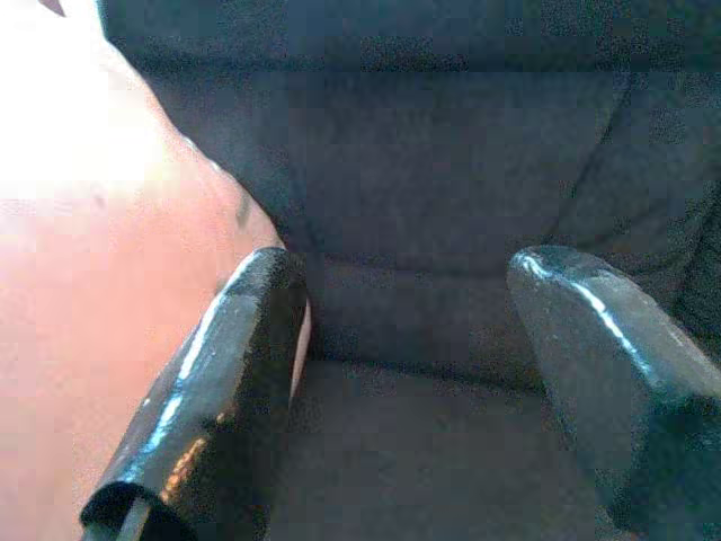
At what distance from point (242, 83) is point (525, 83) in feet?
0.910

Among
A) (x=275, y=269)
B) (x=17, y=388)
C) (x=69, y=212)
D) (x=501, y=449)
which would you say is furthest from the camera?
(x=501, y=449)

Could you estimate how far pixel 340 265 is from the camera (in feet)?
1.550

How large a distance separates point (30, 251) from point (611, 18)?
16.58 inches

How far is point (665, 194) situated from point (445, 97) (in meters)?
0.202

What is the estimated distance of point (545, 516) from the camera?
366 mm

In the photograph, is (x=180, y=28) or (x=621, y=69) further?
(x=180, y=28)

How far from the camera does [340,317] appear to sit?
489mm

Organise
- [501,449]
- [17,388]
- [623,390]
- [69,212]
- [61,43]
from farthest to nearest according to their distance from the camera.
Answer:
[501,449], [61,43], [69,212], [17,388], [623,390]

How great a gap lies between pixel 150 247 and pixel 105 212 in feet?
0.112

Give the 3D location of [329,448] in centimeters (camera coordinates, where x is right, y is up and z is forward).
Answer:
(-2.9, -17.2, 43.1)

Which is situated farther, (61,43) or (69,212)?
(61,43)

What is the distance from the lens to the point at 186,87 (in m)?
0.493

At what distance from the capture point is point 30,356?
0.233 meters

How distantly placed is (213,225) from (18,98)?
14.2 centimetres

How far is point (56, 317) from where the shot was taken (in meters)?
0.246

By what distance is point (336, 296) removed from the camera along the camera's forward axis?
48.4cm

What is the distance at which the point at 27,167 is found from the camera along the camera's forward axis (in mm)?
265

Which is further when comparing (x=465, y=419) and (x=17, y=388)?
(x=465, y=419)

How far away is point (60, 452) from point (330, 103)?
13.85 inches

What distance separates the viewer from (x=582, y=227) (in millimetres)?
399

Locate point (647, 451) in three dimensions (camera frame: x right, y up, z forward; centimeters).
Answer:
(3.8, -2.5, 6.1)

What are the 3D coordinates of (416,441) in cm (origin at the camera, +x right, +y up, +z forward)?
(5.3, -16.6, 43.2)
